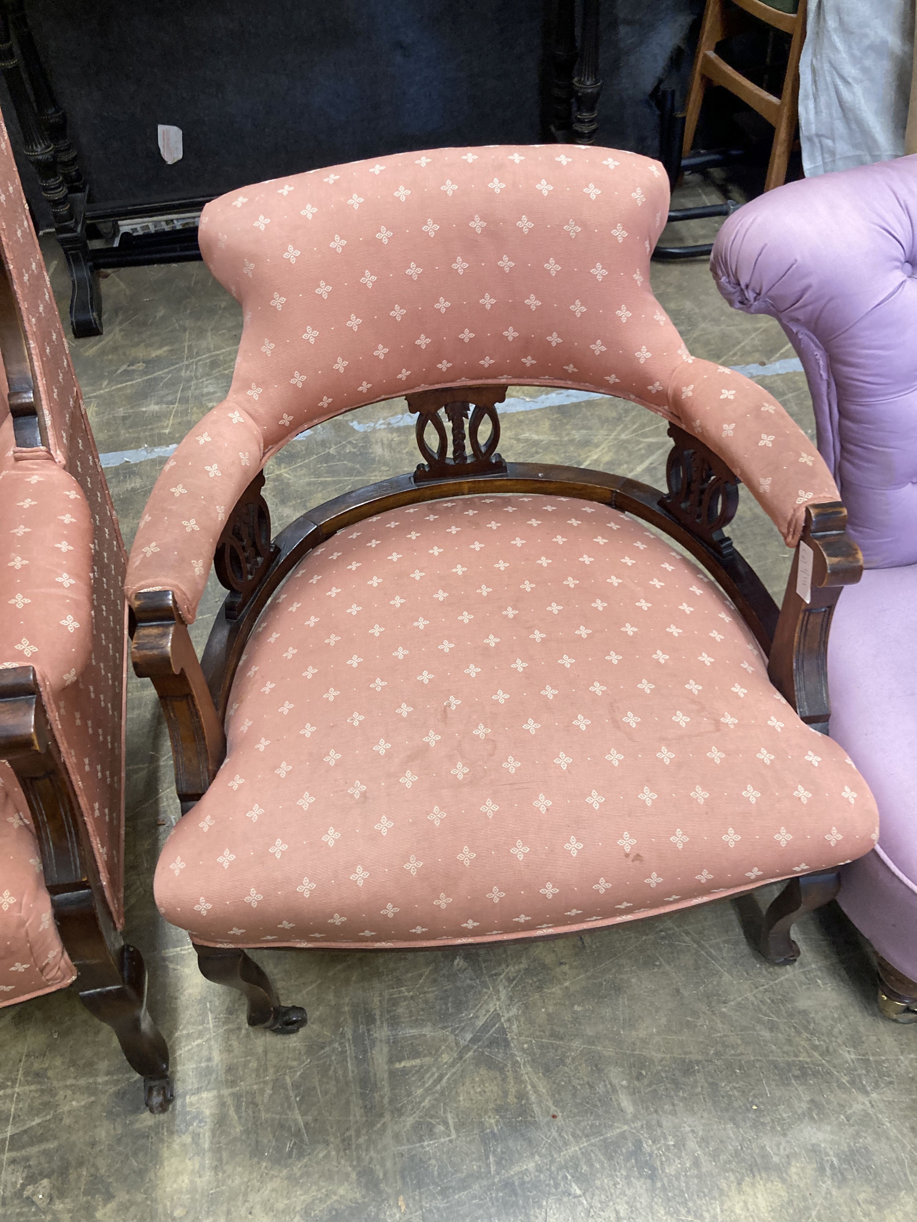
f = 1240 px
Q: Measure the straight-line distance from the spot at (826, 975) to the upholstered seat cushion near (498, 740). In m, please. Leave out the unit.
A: 0.479
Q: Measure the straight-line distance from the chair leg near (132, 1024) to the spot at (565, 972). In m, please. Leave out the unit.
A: 0.431
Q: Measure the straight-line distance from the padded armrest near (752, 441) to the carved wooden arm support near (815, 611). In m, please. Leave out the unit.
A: 0.156
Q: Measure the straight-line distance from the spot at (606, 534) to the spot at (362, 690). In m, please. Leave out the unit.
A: 0.301
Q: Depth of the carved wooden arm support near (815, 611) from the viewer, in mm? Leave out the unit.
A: 1045
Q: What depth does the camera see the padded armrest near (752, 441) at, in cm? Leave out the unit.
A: 107.4
